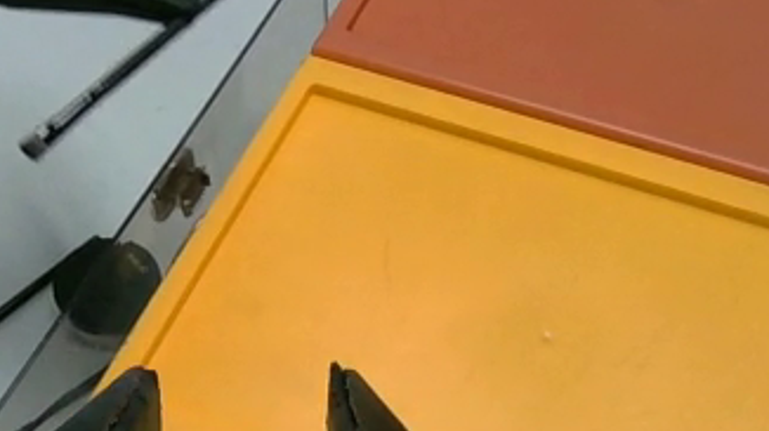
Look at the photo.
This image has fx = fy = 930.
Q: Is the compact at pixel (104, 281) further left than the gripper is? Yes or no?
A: yes
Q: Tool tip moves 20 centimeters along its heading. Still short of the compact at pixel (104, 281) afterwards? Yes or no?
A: yes
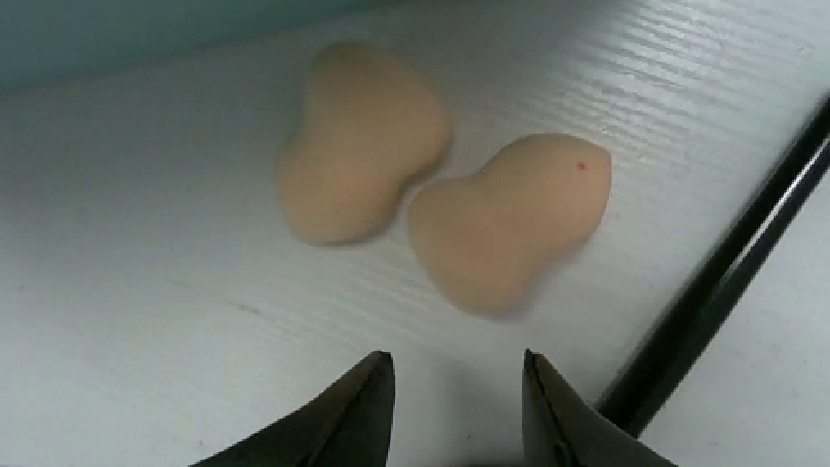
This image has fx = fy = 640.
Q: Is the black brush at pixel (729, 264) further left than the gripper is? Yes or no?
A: no
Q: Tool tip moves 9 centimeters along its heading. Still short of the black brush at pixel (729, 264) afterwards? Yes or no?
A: no
